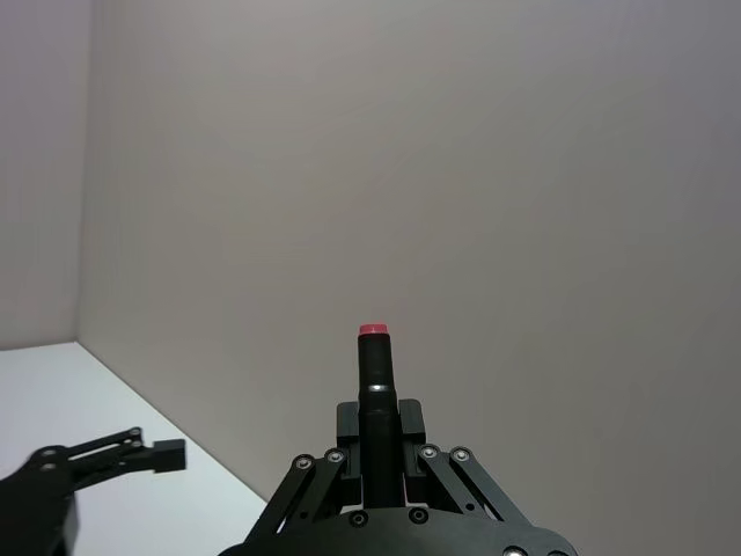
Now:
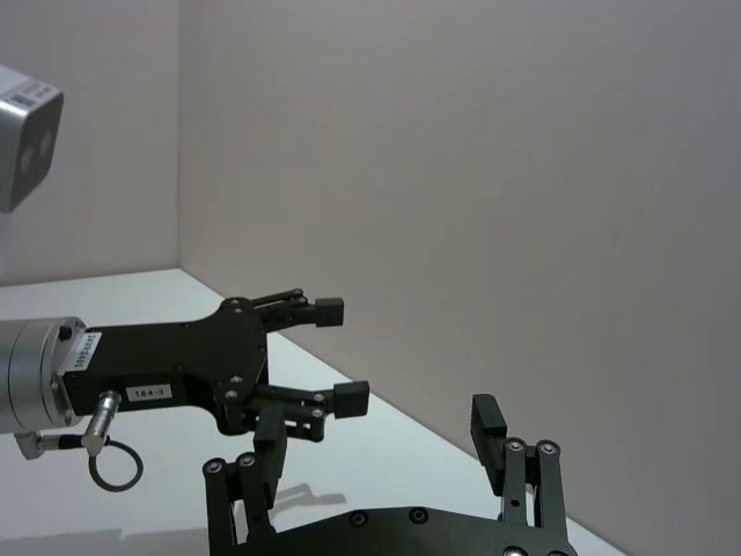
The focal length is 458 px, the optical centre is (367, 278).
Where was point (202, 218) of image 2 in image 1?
[102, 290]
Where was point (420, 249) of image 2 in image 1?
[311, 351]
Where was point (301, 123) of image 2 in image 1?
[201, 206]
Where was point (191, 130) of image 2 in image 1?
[96, 198]
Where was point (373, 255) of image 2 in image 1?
[266, 351]
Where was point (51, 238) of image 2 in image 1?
out of view
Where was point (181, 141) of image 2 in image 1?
[85, 208]
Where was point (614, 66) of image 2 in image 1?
[484, 193]
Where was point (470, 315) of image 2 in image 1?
hidden
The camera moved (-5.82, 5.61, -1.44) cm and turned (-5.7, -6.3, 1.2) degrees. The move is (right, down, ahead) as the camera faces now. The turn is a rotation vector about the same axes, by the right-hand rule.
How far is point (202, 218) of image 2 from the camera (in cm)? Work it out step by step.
Match in image 1: (102, 290)
Lens distortion: small
Without the rotation = (102, 290) rotated by (5.7, 6.3, -1.2) degrees = (165, 250)
Shift in x = 165 − 202 = -37 px
Pixels from centre = 165 − 367 = -202 px
Depth = (focal length × move right − pixels from centre × move ahead) / shift = (458 × (-5.82) − (-202) × (-1.44)) / (-37) = (-2665.56 − 290.88) / (-37) = -2956.44 / (-37) = 79.9 cm
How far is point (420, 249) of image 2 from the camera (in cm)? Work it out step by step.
Match in image 1: (311, 351)
Lens distortion: small
Without the rotation = (311, 351) rotated by (5.7, 6.3, -1.2) degrees = (363, 305)
Shift in x = 363 − 420 = -57 px
Pixels from centre = 363 − 367 = -4 px
Depth = (focal length × move right − pixels from centre × move ahead) / shift = (458 × (-5.82) − (-4) × (-1.44)) / (-57) = (-2665.56 − 5.76) / (-57) = -2671.32 / (-57) = 46.9 cm
